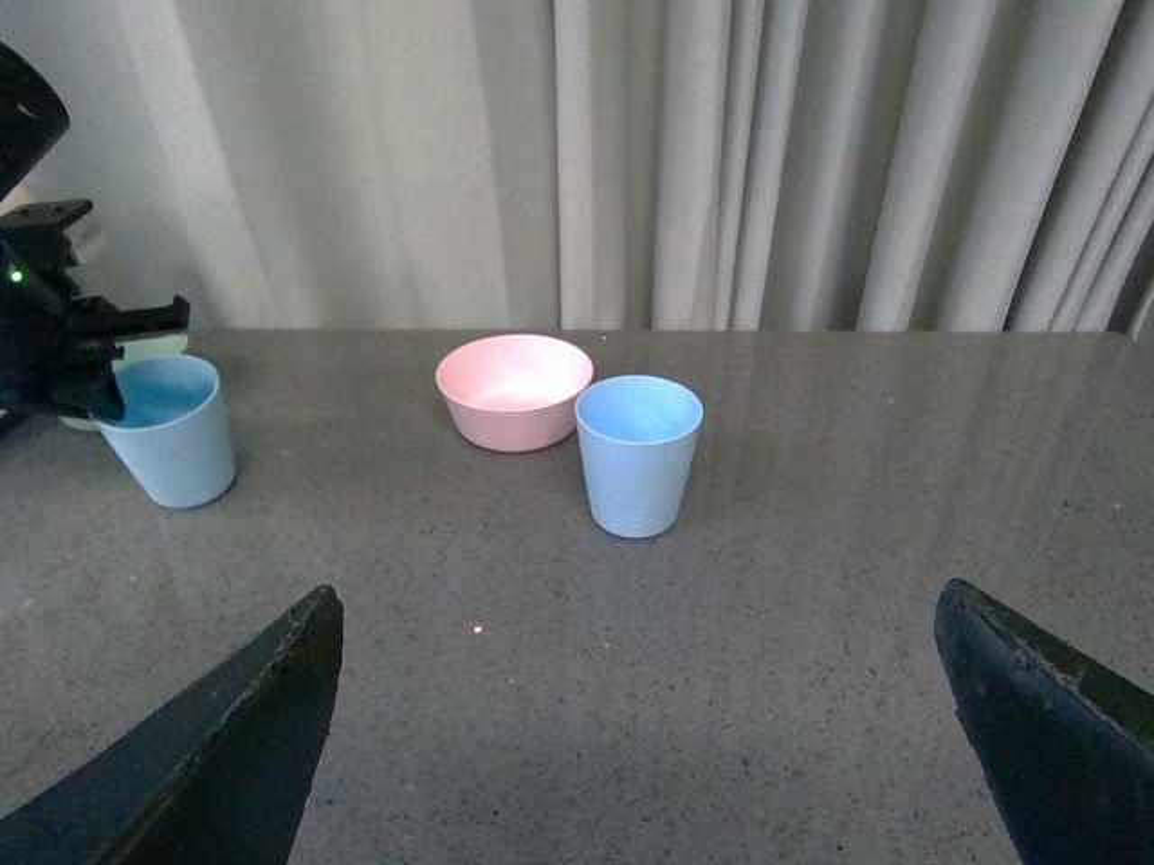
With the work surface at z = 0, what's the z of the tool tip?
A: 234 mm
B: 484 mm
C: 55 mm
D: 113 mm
A: 234 mm

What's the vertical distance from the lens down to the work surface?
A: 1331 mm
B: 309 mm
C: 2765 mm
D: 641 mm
B: 309 mm

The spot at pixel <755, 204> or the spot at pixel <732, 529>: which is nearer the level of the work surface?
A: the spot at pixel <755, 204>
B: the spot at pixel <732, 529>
B: the spot at pixel <732, 529>

